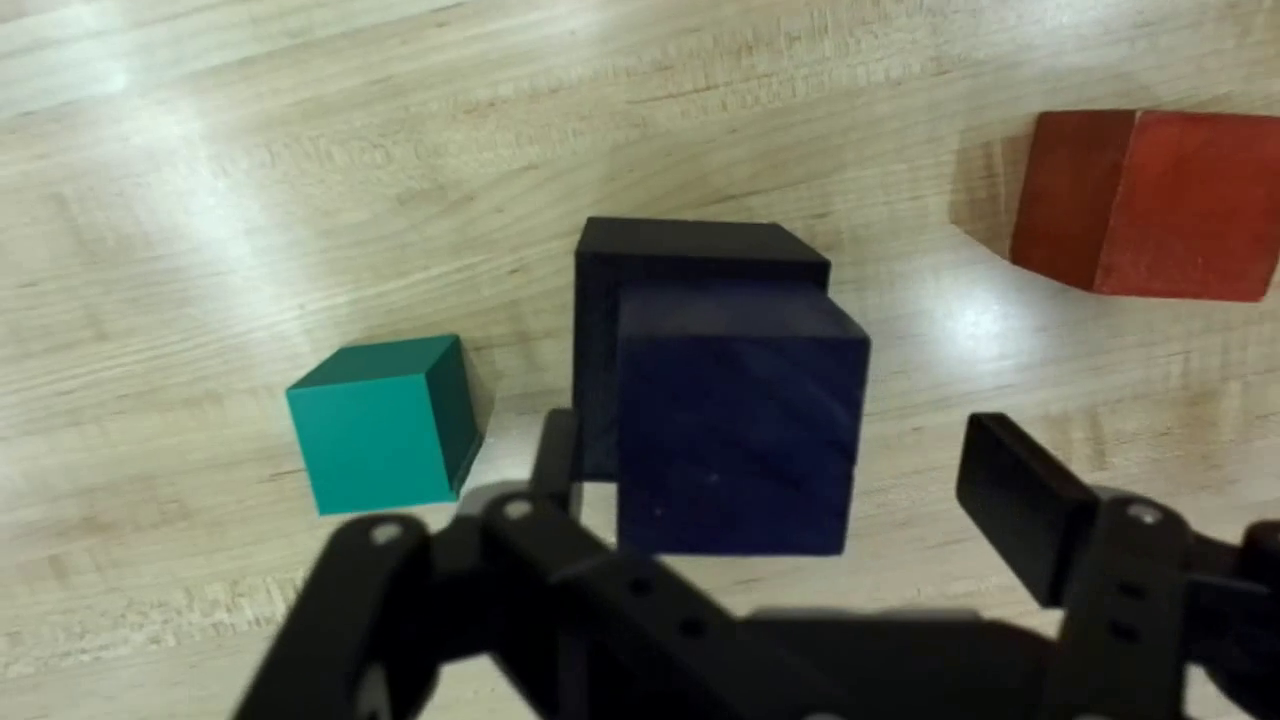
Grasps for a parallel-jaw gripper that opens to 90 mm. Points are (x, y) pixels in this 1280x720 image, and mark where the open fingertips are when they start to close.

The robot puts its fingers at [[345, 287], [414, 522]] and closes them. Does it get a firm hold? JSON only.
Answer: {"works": true}

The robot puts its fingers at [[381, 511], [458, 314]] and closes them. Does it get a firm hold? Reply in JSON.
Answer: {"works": true}

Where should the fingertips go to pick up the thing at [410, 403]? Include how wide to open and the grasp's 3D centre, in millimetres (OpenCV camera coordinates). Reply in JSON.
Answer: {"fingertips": [[317, 321], [500, 477]], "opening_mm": 82, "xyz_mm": [-80, 15, 256]}

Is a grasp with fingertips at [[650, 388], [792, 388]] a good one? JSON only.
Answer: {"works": false, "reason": "too_narrow"}

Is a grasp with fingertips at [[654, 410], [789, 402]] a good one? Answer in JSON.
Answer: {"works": false, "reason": "too_narrow"}

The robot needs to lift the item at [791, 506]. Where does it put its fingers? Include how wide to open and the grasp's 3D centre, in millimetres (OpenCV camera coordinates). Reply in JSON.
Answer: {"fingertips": [[575, 402], [868, 409]], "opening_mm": 71, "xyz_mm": [20, 11, 178]}

